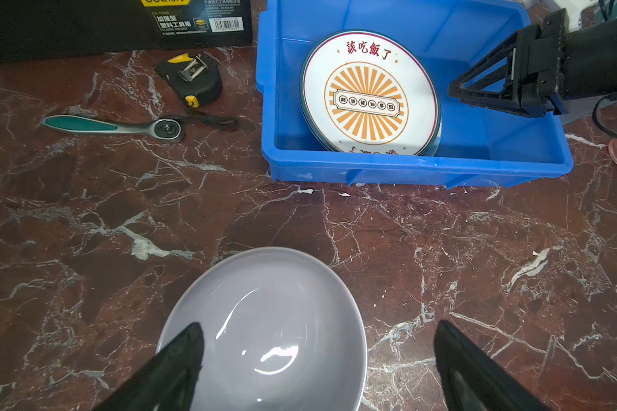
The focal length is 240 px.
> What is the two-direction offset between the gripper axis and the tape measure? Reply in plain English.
0.155 m left and 0.073 m up to line up with the tape measure.
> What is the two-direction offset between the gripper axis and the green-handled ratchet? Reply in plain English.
0.251 m left and 0.026 m up to line up with the green-handled ratchet.
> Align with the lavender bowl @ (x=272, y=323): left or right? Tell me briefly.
From what I can see, left.
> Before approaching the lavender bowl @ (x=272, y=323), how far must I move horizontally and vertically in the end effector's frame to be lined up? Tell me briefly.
The gripper should go 0.045 m left and 0.130 m down.
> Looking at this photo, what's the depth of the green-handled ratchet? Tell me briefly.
Its depth is about 0.296 m.
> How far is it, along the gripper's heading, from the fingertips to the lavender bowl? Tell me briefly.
0.103 m.
